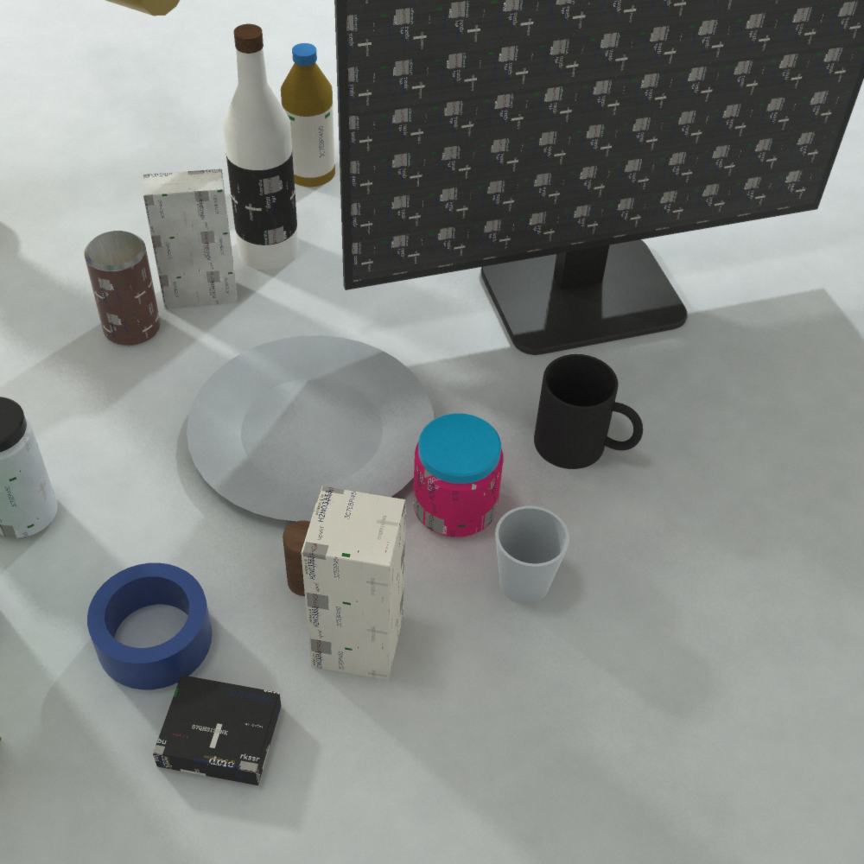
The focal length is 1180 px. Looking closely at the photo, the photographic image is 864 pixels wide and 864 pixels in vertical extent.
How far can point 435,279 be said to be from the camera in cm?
144.8

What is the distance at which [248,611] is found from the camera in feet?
3.708

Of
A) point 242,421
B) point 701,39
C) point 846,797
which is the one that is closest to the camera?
point 846,797

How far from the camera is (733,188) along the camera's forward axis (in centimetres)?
137.0

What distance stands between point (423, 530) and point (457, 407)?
6.82 inches

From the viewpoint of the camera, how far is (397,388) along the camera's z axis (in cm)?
131.1

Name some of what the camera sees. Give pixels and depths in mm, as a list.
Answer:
- monitor (580,142): 1253 mm
- box (354,581): 971 mm

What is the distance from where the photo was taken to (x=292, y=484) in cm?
122.7

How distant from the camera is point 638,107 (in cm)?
124.0

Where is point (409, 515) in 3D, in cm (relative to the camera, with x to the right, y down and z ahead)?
(-2.3, 8.6, 121.1)

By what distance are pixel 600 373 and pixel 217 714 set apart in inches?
20.58

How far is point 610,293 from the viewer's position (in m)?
1.428

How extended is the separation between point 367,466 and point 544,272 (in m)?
0.373

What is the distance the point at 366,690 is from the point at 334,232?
0.650 m

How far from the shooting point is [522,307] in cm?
140.7

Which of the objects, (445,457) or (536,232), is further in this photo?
(536,232)

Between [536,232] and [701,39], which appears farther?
[536,232]

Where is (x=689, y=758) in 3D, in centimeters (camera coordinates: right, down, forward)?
(22.9, 29.0, 104.6)
